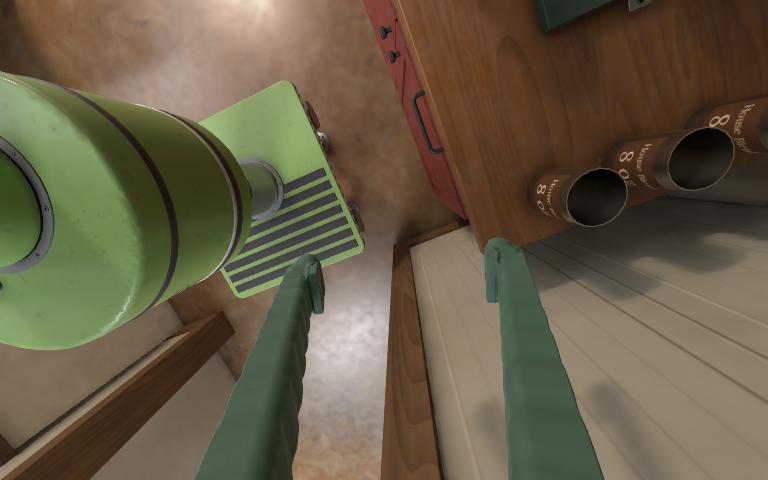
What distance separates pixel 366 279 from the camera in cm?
151.7

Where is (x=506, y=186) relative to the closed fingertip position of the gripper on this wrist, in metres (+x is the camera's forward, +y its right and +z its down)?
(0.257, 0.203, -0.120)

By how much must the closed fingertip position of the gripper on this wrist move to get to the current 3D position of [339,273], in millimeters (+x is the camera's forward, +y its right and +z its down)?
(1284, -261, 160)

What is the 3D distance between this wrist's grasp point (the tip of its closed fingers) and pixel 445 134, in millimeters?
330

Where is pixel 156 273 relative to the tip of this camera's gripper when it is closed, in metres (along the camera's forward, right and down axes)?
(0.124, -0.310, 0.019)

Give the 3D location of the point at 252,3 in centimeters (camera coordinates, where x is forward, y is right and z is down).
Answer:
(121.4, -58.2, -104.6)

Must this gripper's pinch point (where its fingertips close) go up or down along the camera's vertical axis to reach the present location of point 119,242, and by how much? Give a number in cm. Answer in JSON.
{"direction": "up", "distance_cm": 2.2}

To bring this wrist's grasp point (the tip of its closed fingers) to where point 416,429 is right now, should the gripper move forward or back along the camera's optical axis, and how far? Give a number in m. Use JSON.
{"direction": "forward", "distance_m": 0.168}

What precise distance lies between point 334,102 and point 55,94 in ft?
3.676

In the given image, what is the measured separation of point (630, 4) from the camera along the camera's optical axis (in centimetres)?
41.2

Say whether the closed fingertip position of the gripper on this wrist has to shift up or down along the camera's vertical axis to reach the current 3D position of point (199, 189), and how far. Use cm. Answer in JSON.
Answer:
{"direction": "up", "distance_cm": 10.1}

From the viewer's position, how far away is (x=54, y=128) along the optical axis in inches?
11.39

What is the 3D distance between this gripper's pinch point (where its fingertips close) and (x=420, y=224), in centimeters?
121.0

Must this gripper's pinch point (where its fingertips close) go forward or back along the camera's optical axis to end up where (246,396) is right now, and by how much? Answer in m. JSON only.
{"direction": "back", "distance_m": 0.144}

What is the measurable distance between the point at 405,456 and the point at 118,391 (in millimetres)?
1264

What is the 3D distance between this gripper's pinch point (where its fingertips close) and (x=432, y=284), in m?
0.660

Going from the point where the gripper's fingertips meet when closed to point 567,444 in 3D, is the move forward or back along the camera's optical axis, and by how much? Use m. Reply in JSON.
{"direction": "back", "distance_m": 0.170}

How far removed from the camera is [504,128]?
0.465 metres

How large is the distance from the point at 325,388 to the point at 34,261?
1653mm

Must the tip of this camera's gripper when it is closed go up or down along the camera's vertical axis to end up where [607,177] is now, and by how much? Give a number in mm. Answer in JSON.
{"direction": "up", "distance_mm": 113}
